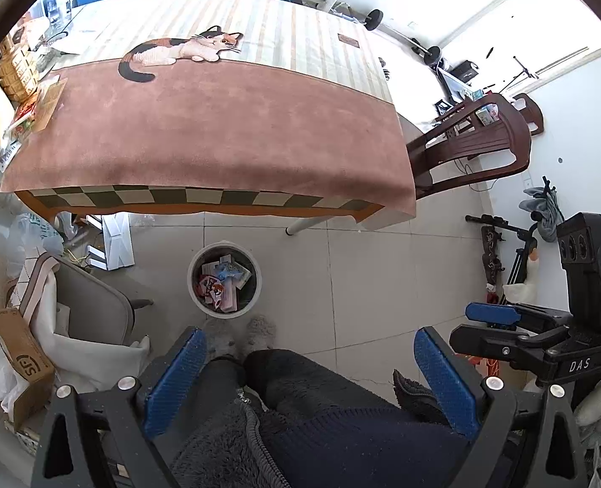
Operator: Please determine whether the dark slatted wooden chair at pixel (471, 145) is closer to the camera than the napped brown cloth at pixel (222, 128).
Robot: no
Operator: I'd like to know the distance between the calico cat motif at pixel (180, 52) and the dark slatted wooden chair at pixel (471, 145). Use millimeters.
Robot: 1120 mm
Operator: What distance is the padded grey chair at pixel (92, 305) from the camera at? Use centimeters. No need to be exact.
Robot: 48 cm
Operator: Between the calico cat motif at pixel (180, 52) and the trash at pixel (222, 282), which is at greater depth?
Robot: the trash
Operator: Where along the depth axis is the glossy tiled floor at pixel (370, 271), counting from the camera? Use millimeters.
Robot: 1315 mm
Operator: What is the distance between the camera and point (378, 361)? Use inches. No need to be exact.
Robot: 49 in
